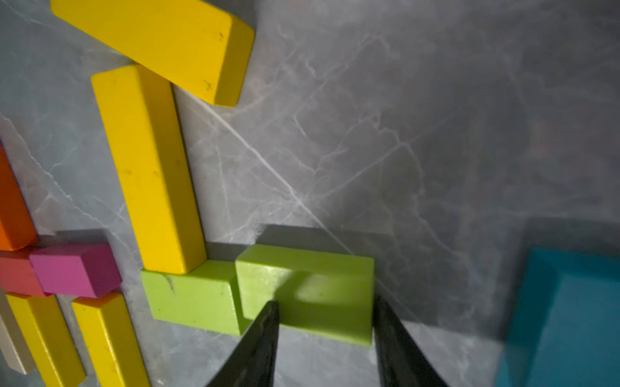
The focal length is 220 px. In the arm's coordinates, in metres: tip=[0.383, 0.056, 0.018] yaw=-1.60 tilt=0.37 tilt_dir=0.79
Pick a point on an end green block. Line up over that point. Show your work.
End green block: at (302, 278)
Where the gripper would land: (318, 313)
Error right in the image: about -0.005 m
Error up in the image: about 0.019 m
Image right, in the arm's axes = (cos(yaw), sin(yaw)) = (cos(-1.60), sin(-1.60)) = (-0.029, -1.000)
Image up, in the arm's axes = (-sin(yaw), cos(yaw)) = (1.000, -0.029)
Move = error right * image right + error up * image up = -0.005 * (-0.029, -1.000) + 0.019 * (1.000, -0.029) = (0.019, 0.004) m
Target = tip + move = (0.383, 0.056) + (0.019, 0.004) = (0.402, 0.060) m
Distance to move = sqrt(0.019^2 + 0.004^2) = 0.019 m
Lined up before the move (within 0.02 m)? 0.019 < 0.02, so yes
